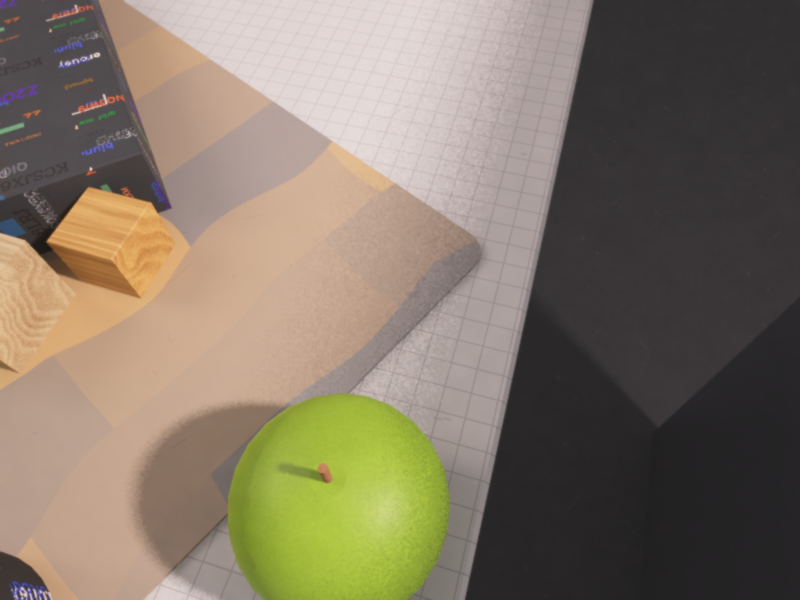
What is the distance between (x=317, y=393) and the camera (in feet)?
0.753

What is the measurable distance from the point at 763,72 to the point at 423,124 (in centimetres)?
133.2

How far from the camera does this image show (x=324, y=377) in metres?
0.233

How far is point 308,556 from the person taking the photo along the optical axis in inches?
5.87

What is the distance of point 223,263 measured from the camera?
26.2 cm

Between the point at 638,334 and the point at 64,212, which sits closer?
the point at 64,212

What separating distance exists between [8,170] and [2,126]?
2.8cm

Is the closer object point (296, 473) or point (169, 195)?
point (296, 473)

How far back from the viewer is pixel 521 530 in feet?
2.726

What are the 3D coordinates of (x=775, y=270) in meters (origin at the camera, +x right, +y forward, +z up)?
(0.657, 1.041, 0.052)

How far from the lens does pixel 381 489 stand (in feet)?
0.507

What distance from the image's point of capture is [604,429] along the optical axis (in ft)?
2.960

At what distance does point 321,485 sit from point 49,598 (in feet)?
0.353

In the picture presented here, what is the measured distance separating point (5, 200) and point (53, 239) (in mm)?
27

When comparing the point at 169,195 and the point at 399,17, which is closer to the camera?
the point at 169,195

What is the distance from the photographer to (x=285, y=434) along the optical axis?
165 mm

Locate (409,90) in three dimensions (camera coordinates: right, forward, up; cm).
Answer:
(0.5, 31.9, 11.2)
